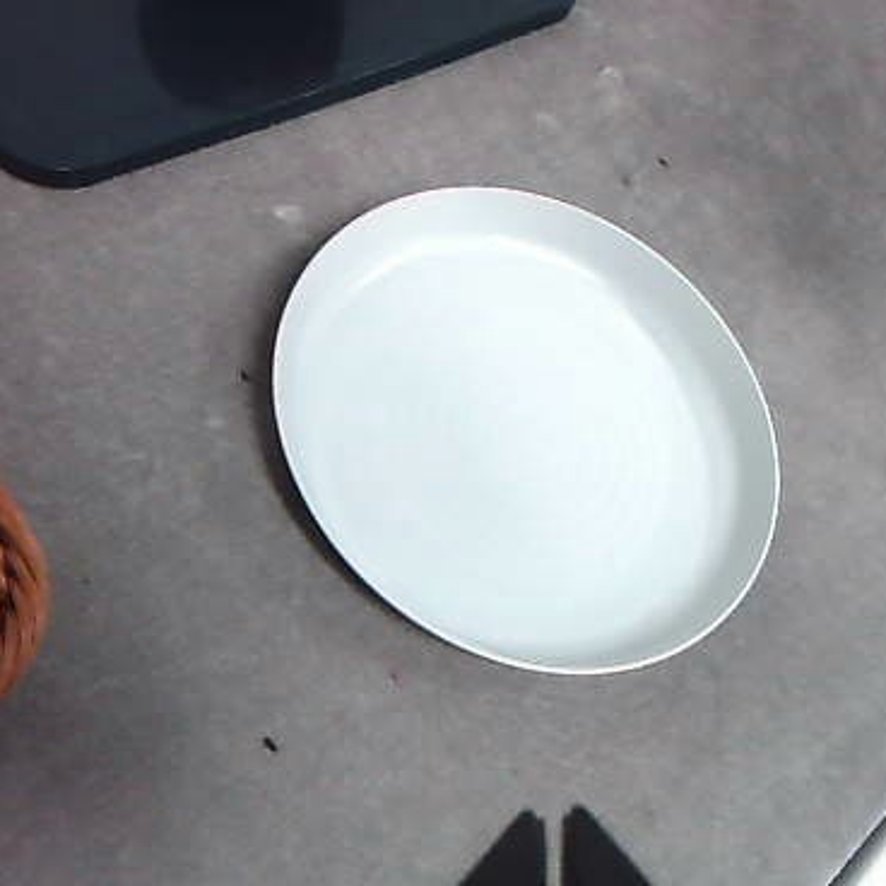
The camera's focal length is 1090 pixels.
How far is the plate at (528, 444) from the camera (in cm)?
37.6
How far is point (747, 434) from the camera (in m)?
0.419
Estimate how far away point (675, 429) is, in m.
0.417
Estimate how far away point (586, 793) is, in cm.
35.4
